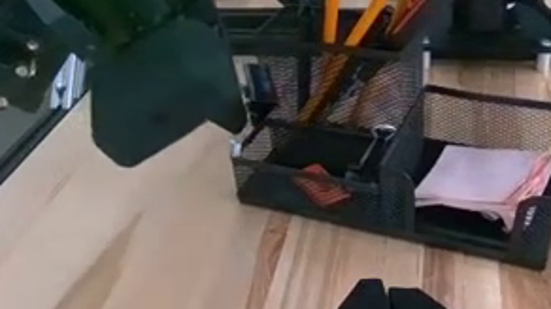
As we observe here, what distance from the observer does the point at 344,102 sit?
16.06 inches

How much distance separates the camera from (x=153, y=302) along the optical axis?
1.171 ft

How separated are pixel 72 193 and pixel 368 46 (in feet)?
0.782

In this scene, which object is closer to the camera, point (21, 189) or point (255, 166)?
point (255, 166)

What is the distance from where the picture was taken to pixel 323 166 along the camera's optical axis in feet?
1.403

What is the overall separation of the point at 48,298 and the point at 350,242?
18.3 centimetres

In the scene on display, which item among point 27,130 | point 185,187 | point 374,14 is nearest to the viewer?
point 374,14

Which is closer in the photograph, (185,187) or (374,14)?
(374,14)

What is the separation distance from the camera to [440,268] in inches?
13.81

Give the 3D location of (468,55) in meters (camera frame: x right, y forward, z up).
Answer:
(0.179, 0.557, 0.091)

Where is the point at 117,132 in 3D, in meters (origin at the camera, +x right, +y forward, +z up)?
(-0.064, 0.261, 0.008)

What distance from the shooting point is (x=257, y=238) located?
39.2 cm

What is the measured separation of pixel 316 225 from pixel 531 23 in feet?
0.988

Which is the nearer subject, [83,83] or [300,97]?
[300,97]

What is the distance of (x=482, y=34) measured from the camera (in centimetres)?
55.3

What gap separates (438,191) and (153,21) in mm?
213

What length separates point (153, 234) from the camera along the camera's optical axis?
407mm

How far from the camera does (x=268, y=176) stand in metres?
0.406

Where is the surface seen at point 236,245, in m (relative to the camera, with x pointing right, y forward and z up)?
(-0.023, 0.389, -0.058)

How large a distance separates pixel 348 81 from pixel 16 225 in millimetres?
245

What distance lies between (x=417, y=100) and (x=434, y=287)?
0.441ft

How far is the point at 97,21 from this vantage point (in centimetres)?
25.6

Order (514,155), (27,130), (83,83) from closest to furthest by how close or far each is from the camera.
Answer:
1. (514,155)
2. (27,130)
3. (83,83)
